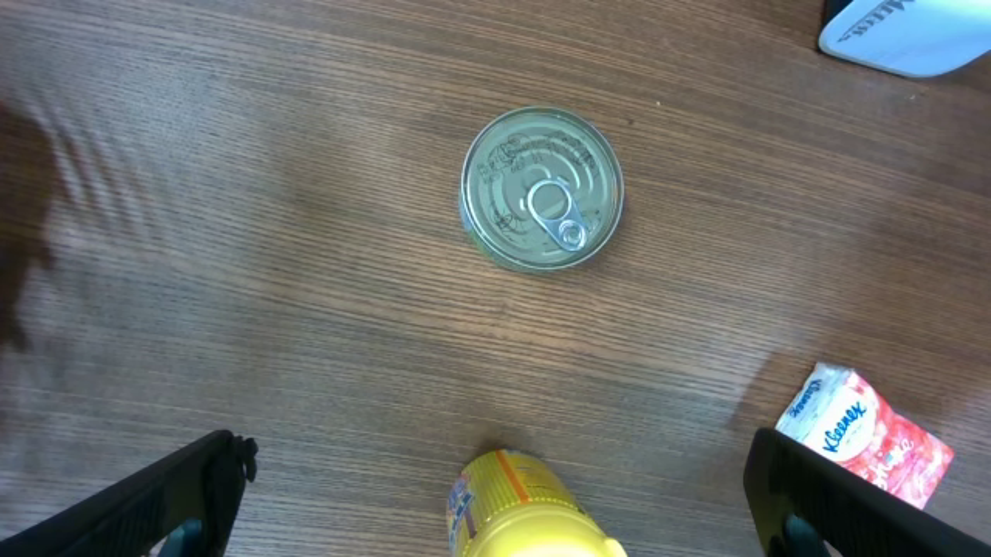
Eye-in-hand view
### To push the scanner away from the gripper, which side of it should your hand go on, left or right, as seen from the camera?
left

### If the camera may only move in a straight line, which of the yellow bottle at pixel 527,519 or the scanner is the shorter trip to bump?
the yellow bottle

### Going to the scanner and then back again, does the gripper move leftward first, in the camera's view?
no

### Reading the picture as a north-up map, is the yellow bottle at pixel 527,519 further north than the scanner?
no

